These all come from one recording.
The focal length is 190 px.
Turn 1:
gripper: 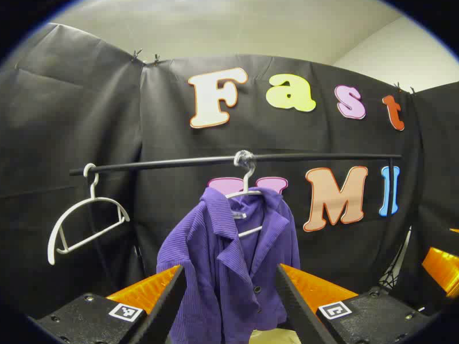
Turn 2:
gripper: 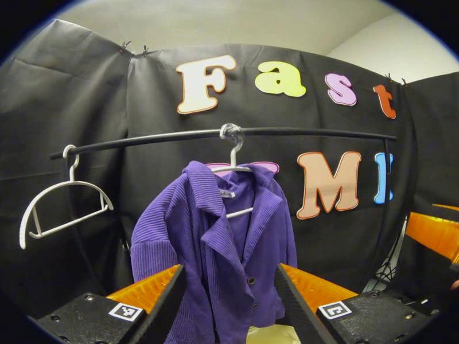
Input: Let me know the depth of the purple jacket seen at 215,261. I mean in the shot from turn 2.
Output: Roughly 0.245 m.
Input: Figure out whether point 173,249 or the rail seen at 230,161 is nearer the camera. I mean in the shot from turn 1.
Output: Point 173,249.
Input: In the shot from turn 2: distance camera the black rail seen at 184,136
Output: Roughly 0.323 m.
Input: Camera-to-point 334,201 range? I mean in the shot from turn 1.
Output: Roughly 0.664 m.
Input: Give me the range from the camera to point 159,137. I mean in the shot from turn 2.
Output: Roughly 0.315 m.
